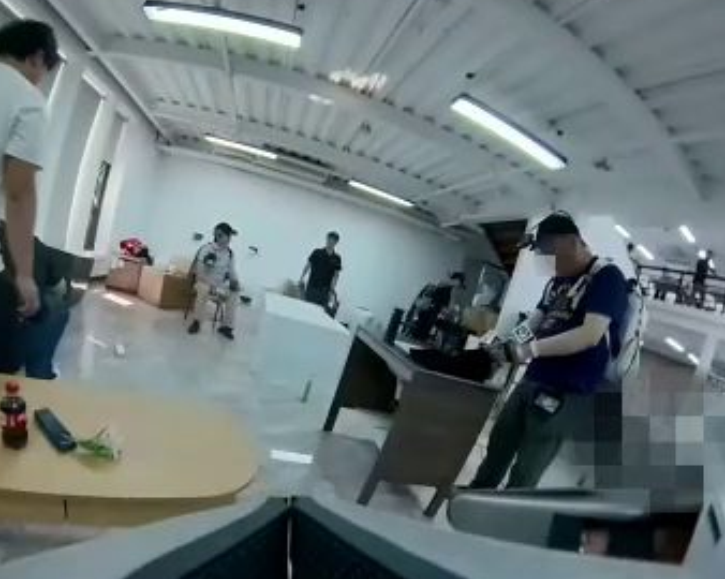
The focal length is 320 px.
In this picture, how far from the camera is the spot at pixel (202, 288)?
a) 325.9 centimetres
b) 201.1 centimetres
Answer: a
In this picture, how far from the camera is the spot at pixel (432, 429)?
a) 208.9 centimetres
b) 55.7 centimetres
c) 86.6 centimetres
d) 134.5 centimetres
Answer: d
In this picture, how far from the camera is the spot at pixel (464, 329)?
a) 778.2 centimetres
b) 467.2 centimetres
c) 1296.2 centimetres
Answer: b
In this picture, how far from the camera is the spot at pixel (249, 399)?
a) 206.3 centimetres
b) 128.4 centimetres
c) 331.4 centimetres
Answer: a
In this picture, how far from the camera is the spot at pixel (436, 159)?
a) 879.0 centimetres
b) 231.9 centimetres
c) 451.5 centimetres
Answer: c
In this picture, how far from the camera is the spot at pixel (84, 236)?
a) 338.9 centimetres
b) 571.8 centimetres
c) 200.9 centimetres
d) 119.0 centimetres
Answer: a
